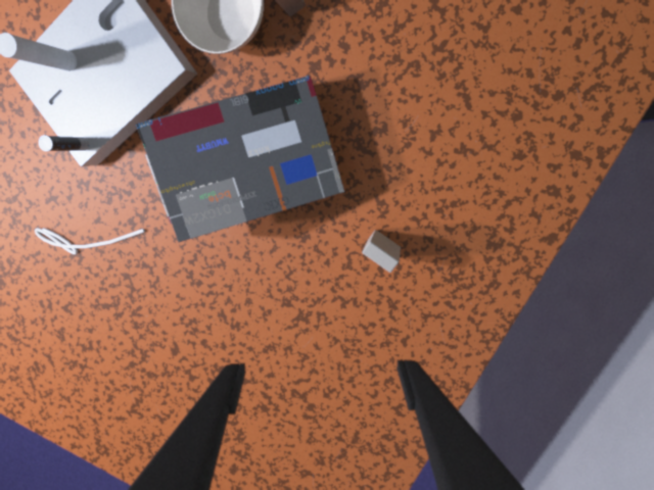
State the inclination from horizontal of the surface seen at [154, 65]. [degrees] 0 deg
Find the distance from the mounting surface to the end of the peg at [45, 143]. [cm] 5 cm
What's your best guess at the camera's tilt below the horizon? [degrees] 74 deg
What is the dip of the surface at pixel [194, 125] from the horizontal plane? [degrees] 19 deg
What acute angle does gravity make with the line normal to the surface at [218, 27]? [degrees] 1 deg
